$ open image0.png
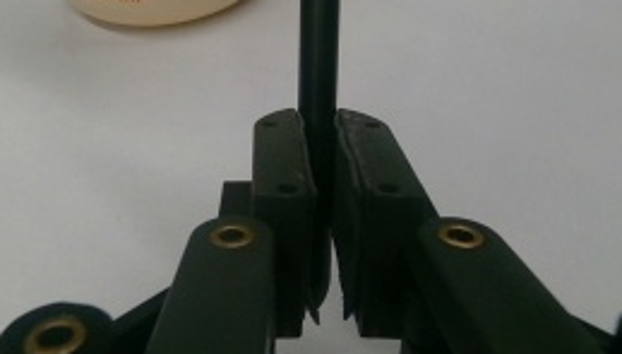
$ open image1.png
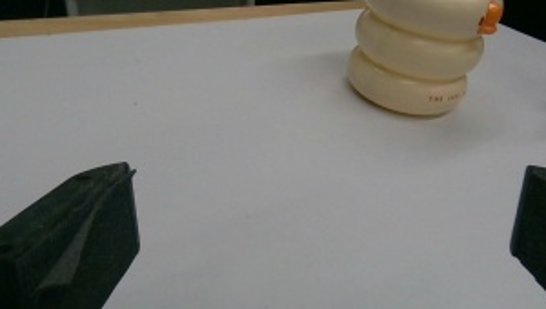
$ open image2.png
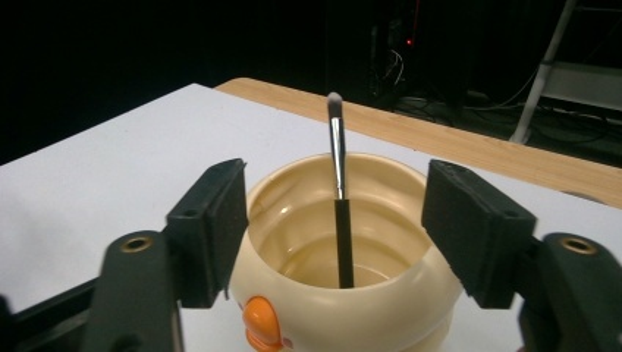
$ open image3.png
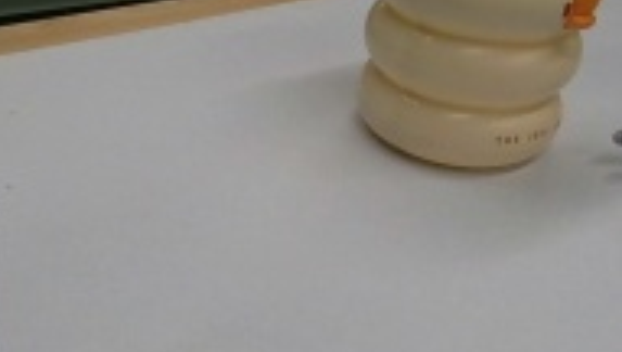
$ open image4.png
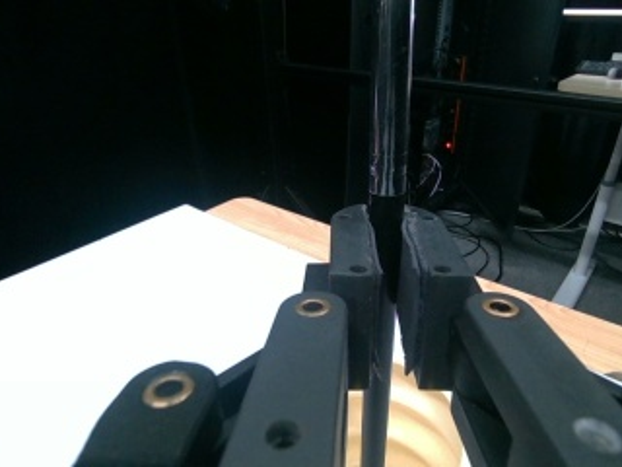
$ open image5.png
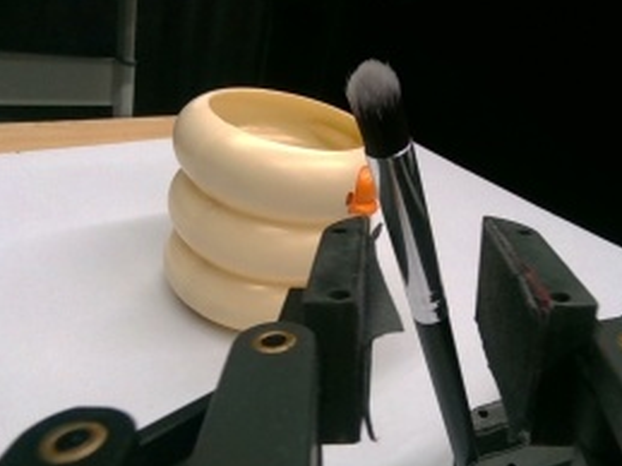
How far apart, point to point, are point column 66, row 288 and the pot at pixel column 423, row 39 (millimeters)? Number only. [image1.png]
280
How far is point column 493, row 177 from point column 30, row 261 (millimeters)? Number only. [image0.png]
134
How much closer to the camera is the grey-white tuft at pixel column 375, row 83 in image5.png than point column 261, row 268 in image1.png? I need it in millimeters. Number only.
110
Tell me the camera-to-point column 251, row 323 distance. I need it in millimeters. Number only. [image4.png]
381
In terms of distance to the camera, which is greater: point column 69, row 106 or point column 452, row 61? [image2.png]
point column 452, row 61
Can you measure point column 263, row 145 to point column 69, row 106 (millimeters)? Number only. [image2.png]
928
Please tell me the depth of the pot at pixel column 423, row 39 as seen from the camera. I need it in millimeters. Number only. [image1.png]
283
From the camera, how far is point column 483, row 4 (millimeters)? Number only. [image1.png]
267
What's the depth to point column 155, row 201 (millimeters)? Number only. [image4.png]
1328
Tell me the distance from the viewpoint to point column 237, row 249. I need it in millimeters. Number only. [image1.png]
193
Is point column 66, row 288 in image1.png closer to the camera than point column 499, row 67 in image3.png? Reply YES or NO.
YES.
